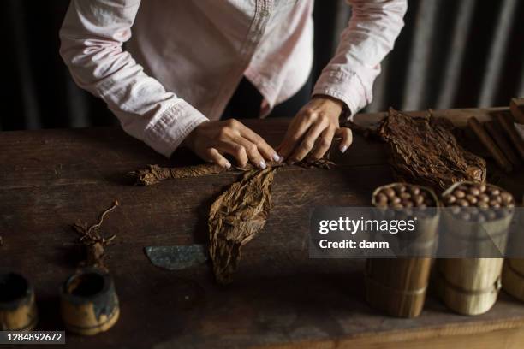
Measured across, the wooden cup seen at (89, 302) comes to 0.10 m.
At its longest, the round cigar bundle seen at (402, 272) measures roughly 0.20 m.
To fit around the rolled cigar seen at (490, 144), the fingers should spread 0.02 m.
